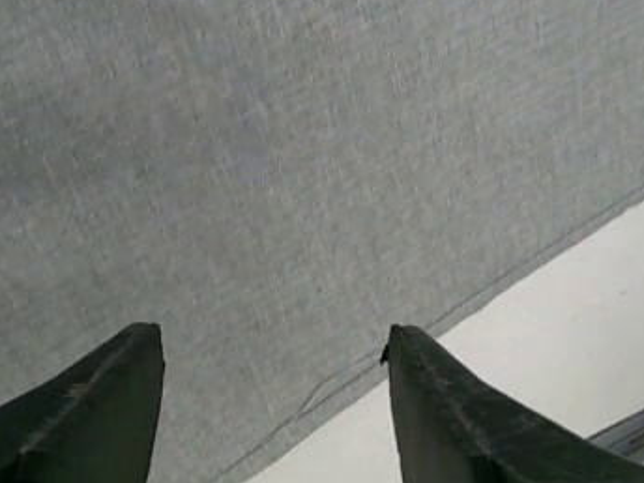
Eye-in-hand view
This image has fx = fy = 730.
**I wonder if the spot at pixel (315, 446) is further away from the camera than the spot at pixel (111, 347). (Y/N)**
Y

**I need to know which of the spot at pixel (410, 53) and the spot at pixel (622, 146) is farther from the camera.**
the spot at pixel (622, 146)

**Let me know the depth of the spot at pixel (173, 321).**
21.9 cm

**How far away does the spot at pixel (184, 161) sit from the point where this was shot?**
20.4 cm

